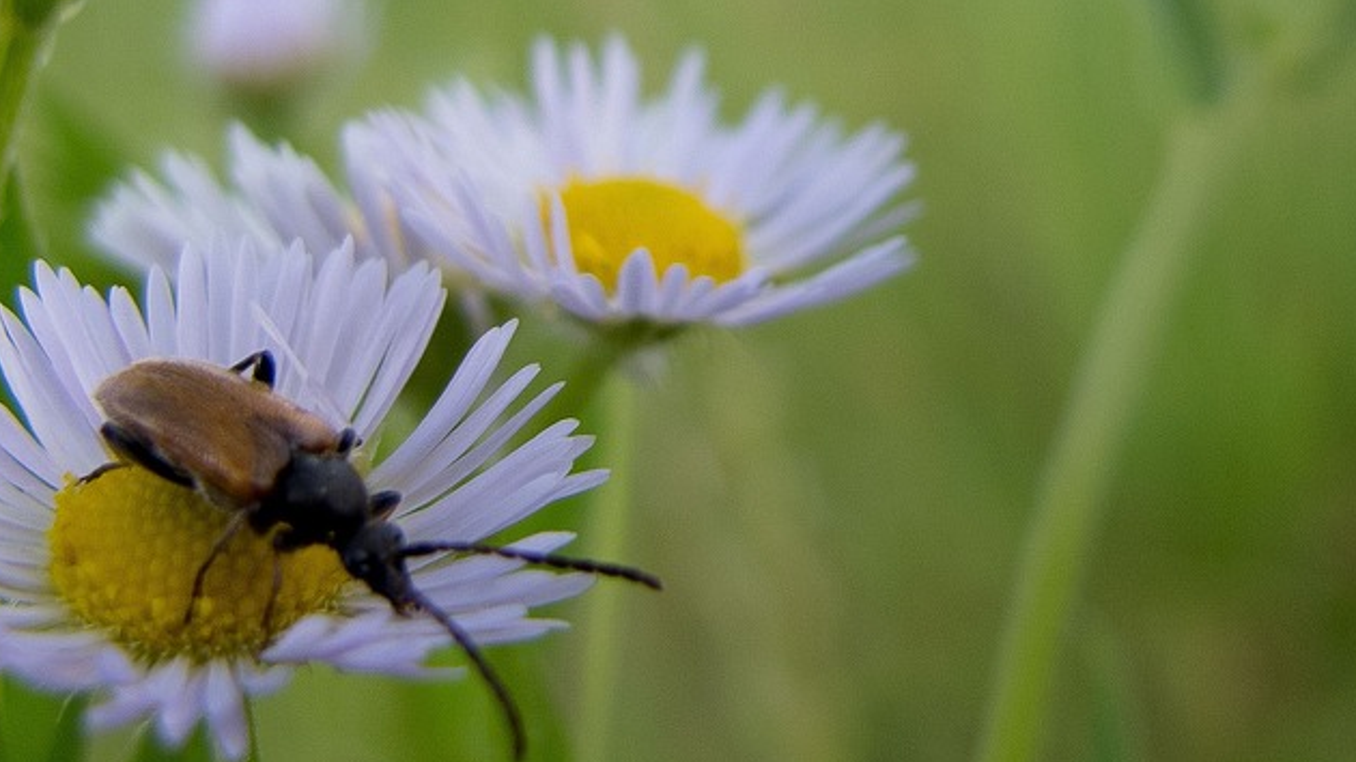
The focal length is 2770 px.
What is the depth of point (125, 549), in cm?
6.3
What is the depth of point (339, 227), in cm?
6.8
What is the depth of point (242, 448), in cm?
6.1
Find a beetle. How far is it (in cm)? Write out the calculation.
Pixel: (293, 487)
Edges: (113, 375), (657, 590)
Size in the image = √((657 - 113)² + (590 - 375)²) = 585 px
True size ≈ 1.3 cm
Depth = focal length · true size / size in the image = 2770 · 1.3 / 585 = 6.2 cm
